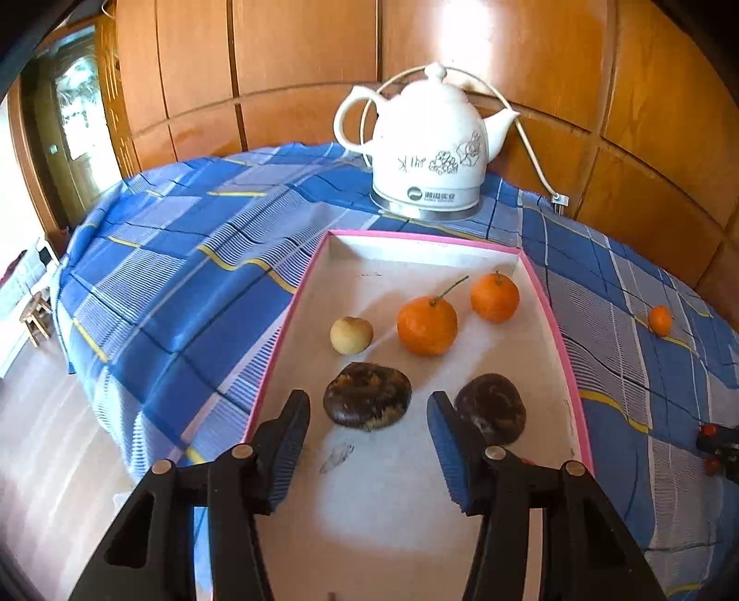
Need the farther of pixel column 448, row 443 and pixel column 215, row 293 from the camera.
=> pixel column 215, row 293
I'm checking: pixel column 357, row 103 further than 210 mm from the camera? (Y/N)
=> Y
For this image, determine the depth of pixel column 322, row 518. Give it in millimeters. Roughly is fine. Leave out the unit.
=> 123
What margin of depth does pixel column 136, row 436 have over pixel column 194, row 469, in millimeters? Roughly is fine. Leave out the unit.
=> 63
depth from camera for pixel column 358, row 312
Give it in millimeters. Roughly is fine. Leave out the unit.
=> 221
Measure how far pixel column 357, row 103 and pixel column 136, row 436 are from each other. Give it in millimeters. Roughly is fine. Leave out the unit.
=> 591
